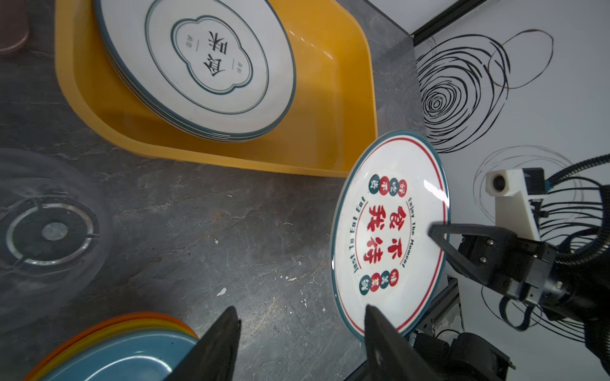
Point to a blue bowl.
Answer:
(126, 359)

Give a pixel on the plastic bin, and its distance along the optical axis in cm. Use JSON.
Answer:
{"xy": [329, 83], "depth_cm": 39.1}

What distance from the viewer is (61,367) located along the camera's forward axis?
110 mm

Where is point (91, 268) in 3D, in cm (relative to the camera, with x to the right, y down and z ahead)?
(-18.2, 6.0, 18.3)

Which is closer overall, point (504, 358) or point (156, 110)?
point (156, 110)

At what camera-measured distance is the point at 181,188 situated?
0.231 metres

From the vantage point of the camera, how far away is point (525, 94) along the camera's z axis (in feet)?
1.711

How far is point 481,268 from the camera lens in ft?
0.810

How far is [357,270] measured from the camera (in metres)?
0.200

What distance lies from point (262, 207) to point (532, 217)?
324mm

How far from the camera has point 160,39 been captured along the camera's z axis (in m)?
0.209

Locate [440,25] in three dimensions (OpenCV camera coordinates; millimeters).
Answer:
(412, -468, 631)

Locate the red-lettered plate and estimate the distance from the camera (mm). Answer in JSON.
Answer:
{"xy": [389, 237], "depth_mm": 227}

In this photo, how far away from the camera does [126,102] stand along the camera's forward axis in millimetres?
206

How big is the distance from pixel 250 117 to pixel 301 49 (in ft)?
0.619

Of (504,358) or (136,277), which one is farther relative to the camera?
(504,358)

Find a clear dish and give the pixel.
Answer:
(50, 227)

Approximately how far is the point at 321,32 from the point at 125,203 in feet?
1.174

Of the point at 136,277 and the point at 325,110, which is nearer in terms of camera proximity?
the point at 136,277

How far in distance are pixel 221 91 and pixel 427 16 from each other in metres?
0.709

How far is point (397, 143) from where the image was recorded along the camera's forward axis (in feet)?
0.657
